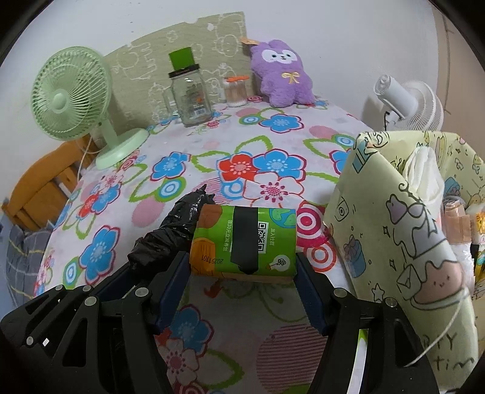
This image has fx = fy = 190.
Q: Where the pale yellow cartoon storage bag seen at (394,230) is the reference, is the green tissue pack right or left of it in the photo? Format: JSON
A: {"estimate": "left"}
Q: Suppose the pale yellow cartoon storage bag seen at (394,230) doesn't move. Would the green tissue pack have to travel farther from the camera or closer to the camera to reach it? Format: JSON
A: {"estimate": "closer"}
Q: Is the green tissue pack over 10 centimetres wide? Format: JSON
A: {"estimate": false}
